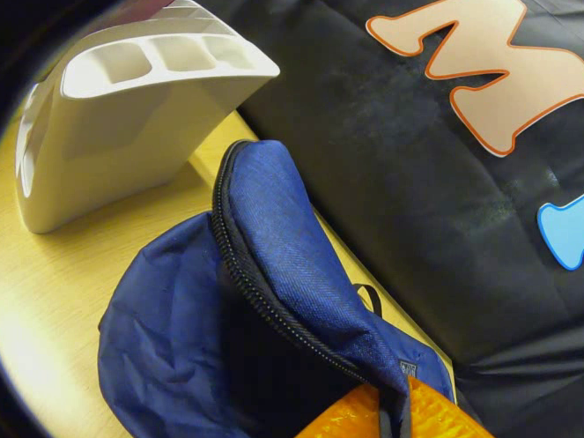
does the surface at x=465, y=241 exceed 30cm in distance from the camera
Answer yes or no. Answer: yes
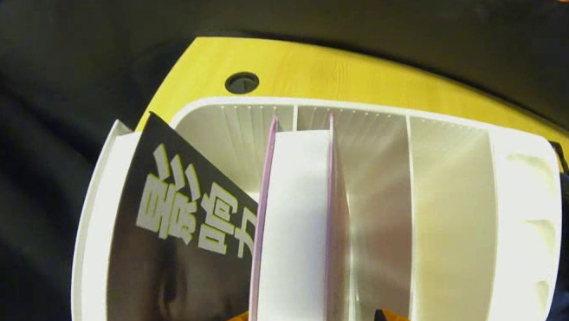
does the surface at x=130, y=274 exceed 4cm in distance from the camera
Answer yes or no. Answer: yes
